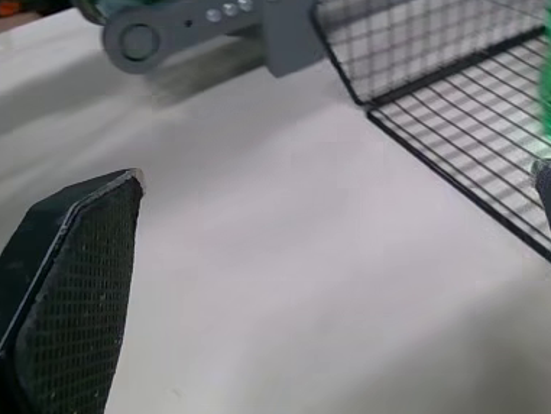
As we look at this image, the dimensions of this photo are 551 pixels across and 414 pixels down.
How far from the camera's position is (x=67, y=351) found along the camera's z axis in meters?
0.07

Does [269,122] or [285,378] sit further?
[269,122]

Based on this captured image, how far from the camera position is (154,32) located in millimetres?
325

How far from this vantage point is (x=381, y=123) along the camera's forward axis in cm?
31.9

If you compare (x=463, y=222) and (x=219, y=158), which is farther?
(x=219, y=158)

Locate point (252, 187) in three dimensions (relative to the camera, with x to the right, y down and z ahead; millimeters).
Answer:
(-12, -11, 298)

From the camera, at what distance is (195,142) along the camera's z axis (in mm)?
340

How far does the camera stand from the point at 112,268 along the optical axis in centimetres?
8.5

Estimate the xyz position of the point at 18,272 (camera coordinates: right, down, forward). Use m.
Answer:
(-0.030, 0.007, 0.067)

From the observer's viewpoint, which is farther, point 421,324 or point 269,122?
point 269,122

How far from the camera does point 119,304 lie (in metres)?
0.09

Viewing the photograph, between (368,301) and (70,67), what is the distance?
341mm

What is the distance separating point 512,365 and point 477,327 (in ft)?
0.06

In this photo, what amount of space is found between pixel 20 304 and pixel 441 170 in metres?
0.25

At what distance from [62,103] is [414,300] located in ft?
0.98

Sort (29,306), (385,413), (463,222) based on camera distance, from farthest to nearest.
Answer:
(463,222)
(385,413)
(29,306)

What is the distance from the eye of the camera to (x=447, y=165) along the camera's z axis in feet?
0.94

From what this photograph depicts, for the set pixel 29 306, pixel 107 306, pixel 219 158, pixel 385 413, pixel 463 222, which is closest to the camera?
pixel 29 306

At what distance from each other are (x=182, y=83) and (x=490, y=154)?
0.710 feet

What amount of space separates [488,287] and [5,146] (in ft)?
1.03

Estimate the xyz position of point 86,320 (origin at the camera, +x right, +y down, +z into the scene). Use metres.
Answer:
(-0.024, 0.015, 0.075)

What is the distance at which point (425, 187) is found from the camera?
0.28 m

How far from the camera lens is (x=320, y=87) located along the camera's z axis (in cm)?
36.1
